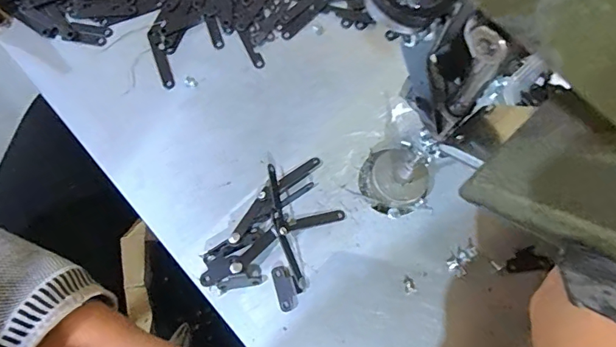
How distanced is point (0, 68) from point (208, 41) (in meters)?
1.297

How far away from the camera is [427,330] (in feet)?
0.979

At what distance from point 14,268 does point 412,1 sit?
281 mm

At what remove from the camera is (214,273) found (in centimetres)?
30.5

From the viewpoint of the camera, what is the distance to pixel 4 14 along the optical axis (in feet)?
1.174

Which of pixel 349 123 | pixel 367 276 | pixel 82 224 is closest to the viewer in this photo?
pixel 367 276

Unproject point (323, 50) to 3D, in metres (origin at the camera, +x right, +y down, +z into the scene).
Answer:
(0.012, -0.097, 0.357)

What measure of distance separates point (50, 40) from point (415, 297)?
1.098ft

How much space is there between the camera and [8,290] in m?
0.274

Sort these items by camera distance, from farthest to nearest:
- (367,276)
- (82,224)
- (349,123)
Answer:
(82,224), (349,123), (367,276)

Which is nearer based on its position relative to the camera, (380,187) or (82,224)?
(380,187)

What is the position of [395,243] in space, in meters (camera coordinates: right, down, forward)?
(0.061, 0.049, 0.314)

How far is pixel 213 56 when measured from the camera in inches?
13.91

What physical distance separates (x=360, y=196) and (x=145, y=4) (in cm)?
23.1

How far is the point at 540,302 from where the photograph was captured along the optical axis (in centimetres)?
26.0

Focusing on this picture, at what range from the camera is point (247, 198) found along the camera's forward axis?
12.66 inches

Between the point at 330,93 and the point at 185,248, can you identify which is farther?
the point at 330,93

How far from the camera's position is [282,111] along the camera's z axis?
341 millimetres

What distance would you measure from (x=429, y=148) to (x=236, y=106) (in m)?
0.148

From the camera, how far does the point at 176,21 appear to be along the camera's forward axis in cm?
36.1

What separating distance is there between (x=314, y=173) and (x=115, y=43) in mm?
189

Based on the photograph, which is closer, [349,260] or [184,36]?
[349,260]

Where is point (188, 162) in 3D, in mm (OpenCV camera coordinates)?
(-88, -8, 331)
